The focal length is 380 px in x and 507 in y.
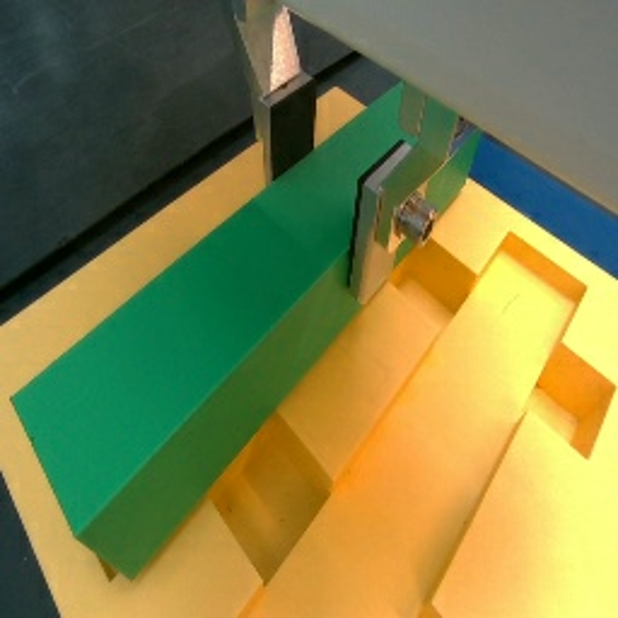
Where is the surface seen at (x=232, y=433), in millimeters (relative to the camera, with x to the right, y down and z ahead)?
(-21, 28, 117)

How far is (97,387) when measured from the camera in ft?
0.32

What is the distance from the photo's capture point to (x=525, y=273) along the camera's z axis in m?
0.19

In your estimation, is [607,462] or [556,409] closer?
[607,462]

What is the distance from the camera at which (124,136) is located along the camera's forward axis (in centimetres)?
26.3

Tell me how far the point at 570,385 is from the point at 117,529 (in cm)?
18.1

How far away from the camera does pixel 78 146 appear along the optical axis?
24.8 centimetres

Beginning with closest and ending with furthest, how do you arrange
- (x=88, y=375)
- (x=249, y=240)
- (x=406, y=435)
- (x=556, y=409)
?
(x=88, y=375), (x=249, y=240), (x=406, y=435), (x=556, y=409)

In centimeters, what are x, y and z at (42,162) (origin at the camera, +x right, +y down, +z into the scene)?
(-16.5, -7.1, 23.7)

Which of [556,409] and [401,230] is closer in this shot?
[401,230]

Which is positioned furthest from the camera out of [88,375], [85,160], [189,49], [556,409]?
[189,49]

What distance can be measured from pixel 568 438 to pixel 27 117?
0.33 m

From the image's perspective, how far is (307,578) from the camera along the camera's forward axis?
125 millimetres

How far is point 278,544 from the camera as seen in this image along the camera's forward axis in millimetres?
144

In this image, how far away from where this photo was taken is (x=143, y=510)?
9.7 centimetres

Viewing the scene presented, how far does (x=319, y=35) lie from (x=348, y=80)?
0.135 ft

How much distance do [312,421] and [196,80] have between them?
23.8cm

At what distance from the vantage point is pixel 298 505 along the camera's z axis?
0.15 metres

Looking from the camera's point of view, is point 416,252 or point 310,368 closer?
point 310,368

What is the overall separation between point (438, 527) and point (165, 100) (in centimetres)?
27.2

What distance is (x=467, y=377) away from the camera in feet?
0.54

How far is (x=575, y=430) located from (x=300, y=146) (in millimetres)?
152

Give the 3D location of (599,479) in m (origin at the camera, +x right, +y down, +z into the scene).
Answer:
(0.106, 0.045, 0.134)
